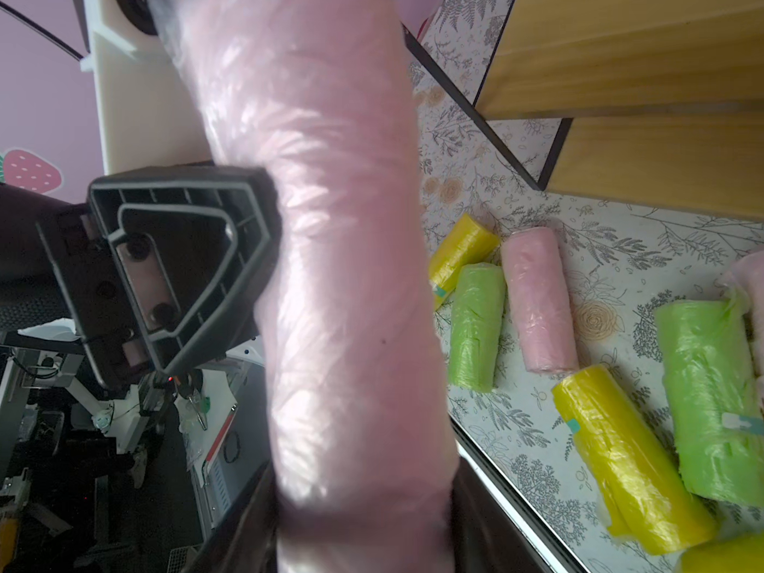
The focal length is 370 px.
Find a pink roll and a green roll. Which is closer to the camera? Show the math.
Pink roll: at (539, 300), depth ~ 37.4 cm
Green roll: at (711, 384), depth ~ 27.1 cm
Depths: 27.1 < 37.4
Closer: green roll
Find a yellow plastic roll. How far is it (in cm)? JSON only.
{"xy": [656, 514], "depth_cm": 27.7}
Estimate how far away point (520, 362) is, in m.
0.421
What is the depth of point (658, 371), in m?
0.334
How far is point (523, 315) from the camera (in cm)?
38.2
